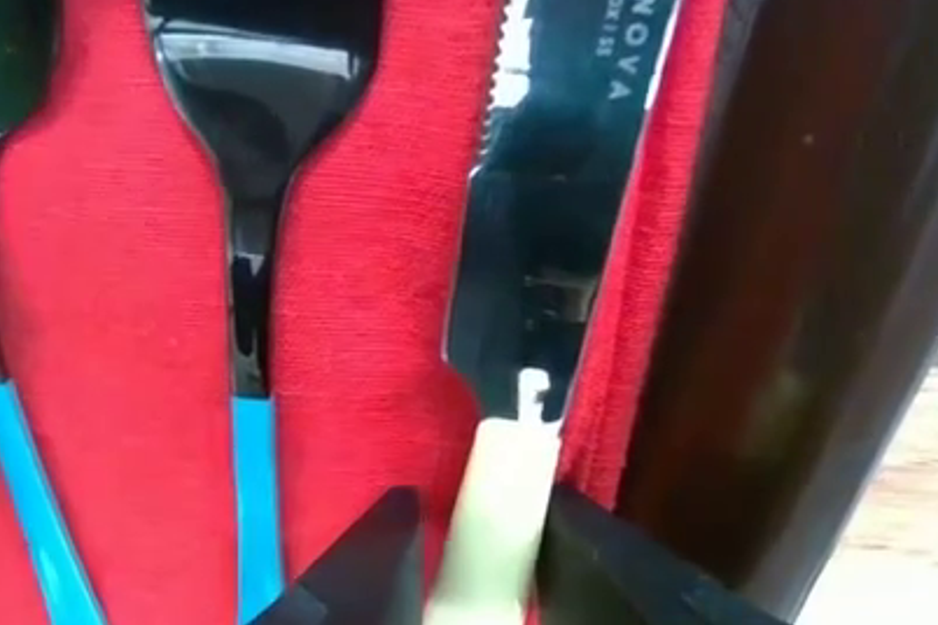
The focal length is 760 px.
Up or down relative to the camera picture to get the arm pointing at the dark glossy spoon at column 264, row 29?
Up.
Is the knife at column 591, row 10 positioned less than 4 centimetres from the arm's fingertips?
No.
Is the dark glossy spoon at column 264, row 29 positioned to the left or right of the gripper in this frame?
Left.
